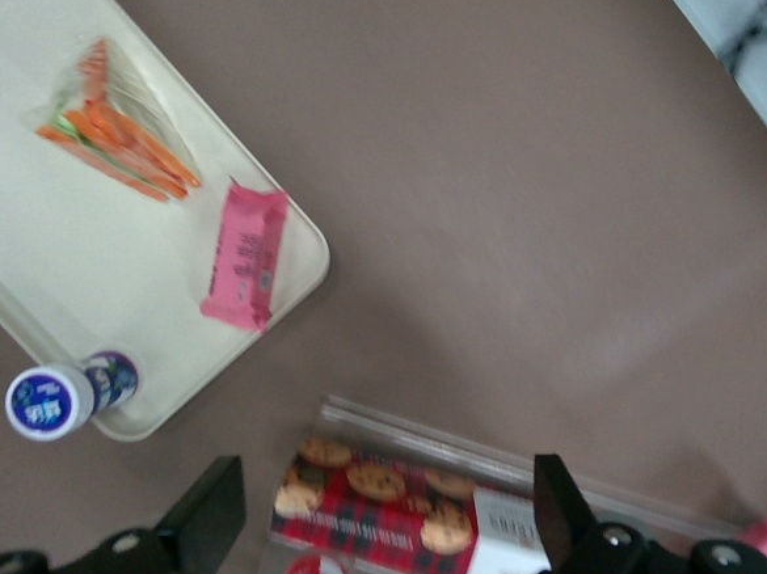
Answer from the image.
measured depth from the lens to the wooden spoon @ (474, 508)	not found
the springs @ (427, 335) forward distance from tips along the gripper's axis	springs not visible
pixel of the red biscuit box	(407, 505)
